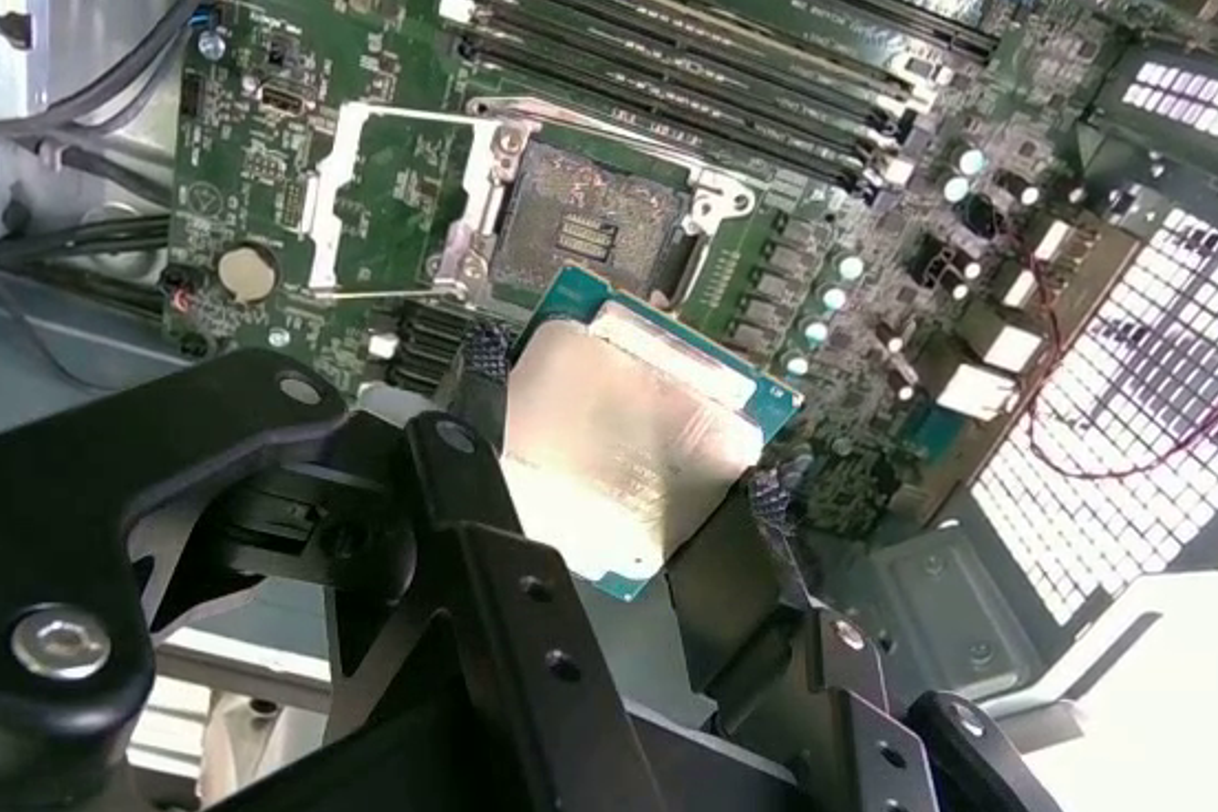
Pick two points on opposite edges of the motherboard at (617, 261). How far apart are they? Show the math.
True size ≈ 31.5 cm
Opposite edges: (173, 261), (1066, 261)
Size in pixels = 1066 − 173 = 893 px
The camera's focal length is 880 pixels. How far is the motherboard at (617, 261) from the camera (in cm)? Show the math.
Distance = focal length × true size ÷ size in pixels = 880 × 31.5 ÷ 893 = 31.0 cm
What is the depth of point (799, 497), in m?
0.373
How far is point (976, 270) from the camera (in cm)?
30.2
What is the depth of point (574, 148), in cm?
29.1
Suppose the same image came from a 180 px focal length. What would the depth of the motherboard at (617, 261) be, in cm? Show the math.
Distance = focal length × true size ÷ size in pixels = 180 × 31.5 ÷ 893 = 6.3 cm
